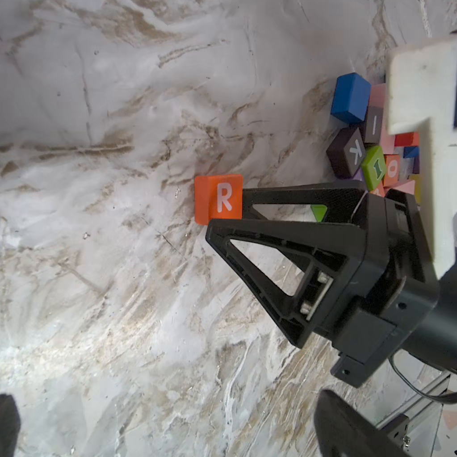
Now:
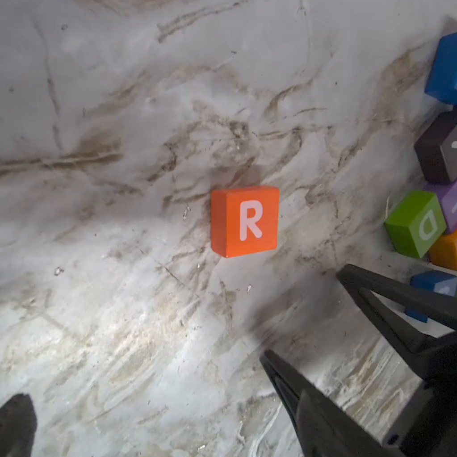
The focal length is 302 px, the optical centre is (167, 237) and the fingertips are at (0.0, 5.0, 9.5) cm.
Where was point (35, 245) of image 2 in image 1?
[70, 214]
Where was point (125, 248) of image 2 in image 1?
[134, 218]
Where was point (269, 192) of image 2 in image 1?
[235, 177]
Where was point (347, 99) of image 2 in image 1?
[282, 115]
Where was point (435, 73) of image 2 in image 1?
[336, 101]
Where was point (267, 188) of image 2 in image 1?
[234, 174]
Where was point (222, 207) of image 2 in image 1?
[204, 187]
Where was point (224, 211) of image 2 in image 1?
[205, 190]
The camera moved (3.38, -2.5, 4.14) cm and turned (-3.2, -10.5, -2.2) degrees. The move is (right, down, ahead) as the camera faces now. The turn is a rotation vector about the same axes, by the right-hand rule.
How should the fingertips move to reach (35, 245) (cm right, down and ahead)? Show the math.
In image 1: (70, 214)
Lens distortion: small
Corrected for the turn = (70, 214) rotated by (3.2, 10.5, 2.2) degrees = (129, 196)
Disparity in x = 129 - 35 = 94 px
Pixels from centre = 129 - 167 = -38 px
Depth = (focal length * move right - pixels from centre * move ahead) / disparity = (302 * 3.38 - (-38) * 4.14) / 94 = (1020.76 - (-157.32)) / 94 = 1178.08 / 94 = 12.5 cm
Right of the camera = (x - centre x) * depth / focal length = (35 - 167) * 12.5 / 302 = -5.5 cm
Down from the camera = (y - centre y) * depth / focal length = (245 - 237) * 12.5 / 302 = 0.3 cm
From the fingertips = (right, down, depth) - fingertips = (-5.5, 0.3, 12.5) - (0.0, 5.0, 9.5) = (-5.5, -4.7, 3.0) cm
Between the fingers? no
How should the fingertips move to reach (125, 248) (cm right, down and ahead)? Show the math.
In image 1: (134, 218)
Lens distortion: small
Corrected for the turn = (134, 218) rotated by (3.2, 10.5, 2.2) degrees = (191, 201)
Disparity in x = 191 - 125 = 66 px
Pixels from centre = 191 - 167 = 24 px
Depth = (focal length * move right - pixels from centre * move ahead) / disparity = (302 * 3.38 - 24 * 4.14) / 66 = (1020.76 - 99.36) / 66 = 921.4 / 66 = 14.0 cm
Right of the camera = (x - centre x) * depth / focal length = (125 - 167) * 14.0 / 302 = -1.9 cm
Down from the camera = (y - centre y) * depth / focal length = (248 - 237) * 14.0 / 302 = 0.5 cm
From the fingertips = (right, down, depth) - fingertips = (-1.9, 0.5, 14.0) - (0.0, 5.0, 9.5) = (-1.9, -4.5, 4.5) cm
Between the fingers? no
